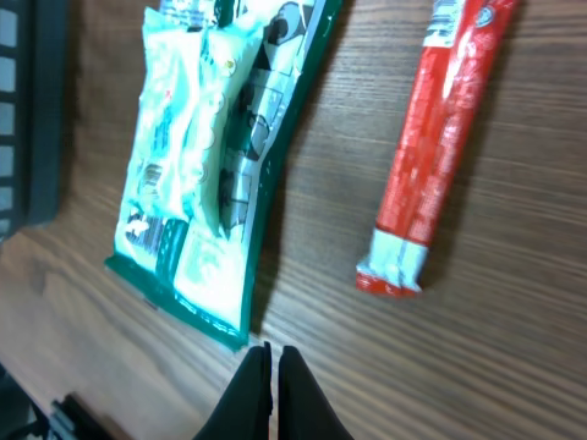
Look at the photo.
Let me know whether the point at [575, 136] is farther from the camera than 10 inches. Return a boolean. false
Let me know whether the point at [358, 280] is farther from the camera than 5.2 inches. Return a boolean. true
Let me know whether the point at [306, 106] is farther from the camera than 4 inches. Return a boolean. true
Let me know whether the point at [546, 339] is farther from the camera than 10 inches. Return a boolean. false
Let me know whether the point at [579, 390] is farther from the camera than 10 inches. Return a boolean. false
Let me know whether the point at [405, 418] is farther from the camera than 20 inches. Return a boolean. false
